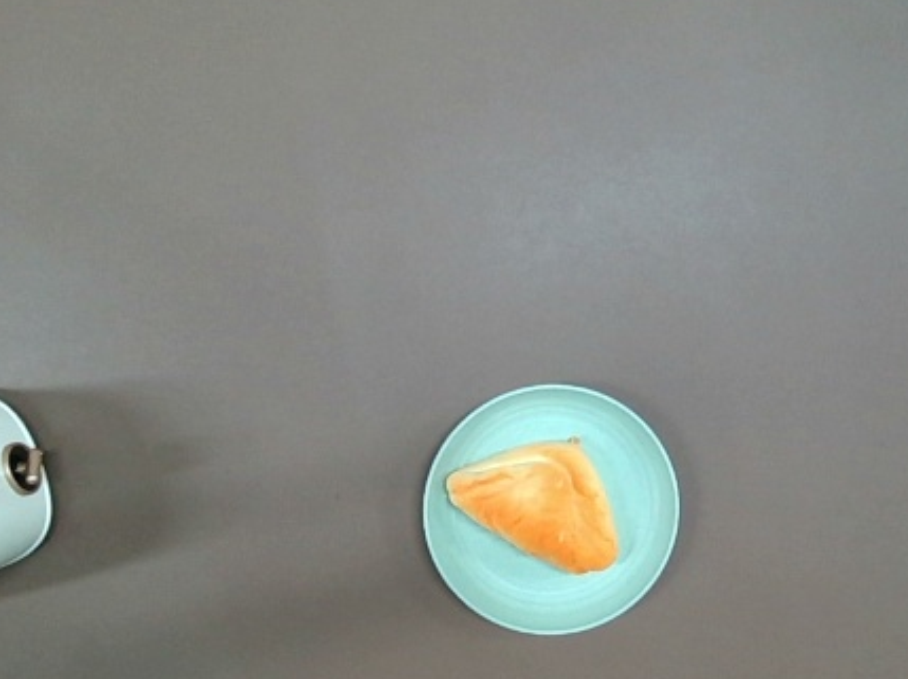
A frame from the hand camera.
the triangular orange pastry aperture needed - 0.094 meters
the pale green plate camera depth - 0.652 meters
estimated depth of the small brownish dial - 0.590 meters
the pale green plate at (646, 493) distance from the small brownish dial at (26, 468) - 0.464 meters
